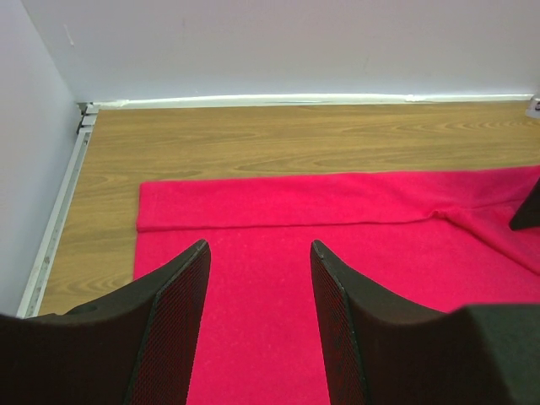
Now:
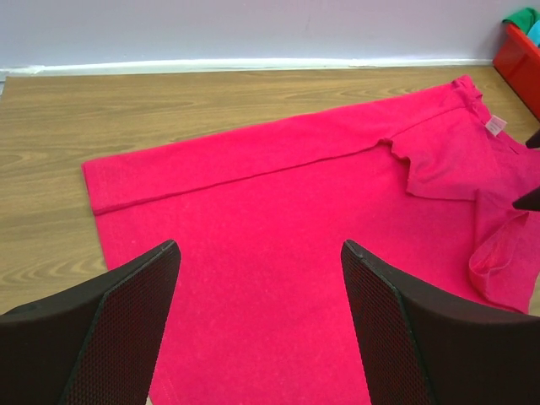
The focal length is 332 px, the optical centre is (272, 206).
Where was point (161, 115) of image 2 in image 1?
[226, 144]
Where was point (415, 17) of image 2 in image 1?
[475, 54]
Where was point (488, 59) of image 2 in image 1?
out of view
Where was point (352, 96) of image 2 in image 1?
[408, 130]
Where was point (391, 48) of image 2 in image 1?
[449, 84]
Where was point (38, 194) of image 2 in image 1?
[118, 212]
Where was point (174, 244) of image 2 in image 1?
on the gripper
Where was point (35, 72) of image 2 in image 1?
[121, 105]
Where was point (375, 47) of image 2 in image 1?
[432, 83]
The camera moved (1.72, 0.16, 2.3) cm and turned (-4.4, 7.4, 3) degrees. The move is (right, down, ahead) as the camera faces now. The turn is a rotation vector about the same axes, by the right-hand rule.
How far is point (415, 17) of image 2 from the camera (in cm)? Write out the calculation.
Match in image 1: (475, 54)
Lens distortion: small
With the camera's turn undone = (475, 54) rotated by (4.4, -7.4, -3) degrees = (418, 24)
Disparity in y = 24 - 17 = 7 px, too small to triangulate
Estimated depth ≈ 57.7 cm
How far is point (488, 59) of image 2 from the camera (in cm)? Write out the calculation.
Match in image 1: out of view, so can't triangulate
Estimated depth ≈ 67.8 cm
